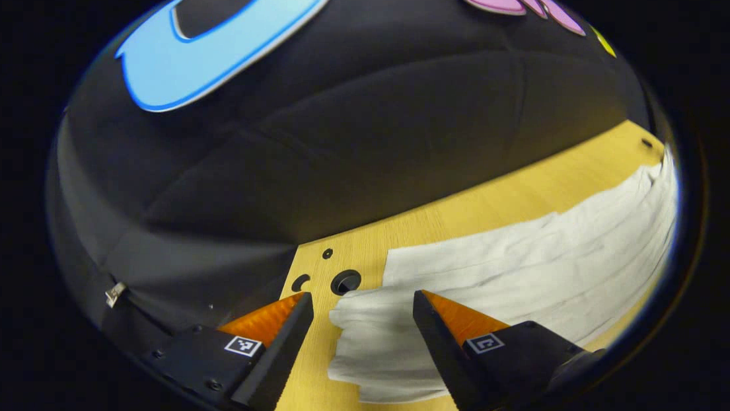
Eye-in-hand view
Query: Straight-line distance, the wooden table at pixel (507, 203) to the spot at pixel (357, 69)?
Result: 0.300 m
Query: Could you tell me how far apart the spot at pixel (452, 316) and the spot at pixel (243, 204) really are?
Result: 0.315 m
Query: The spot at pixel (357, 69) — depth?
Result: 0.166 m
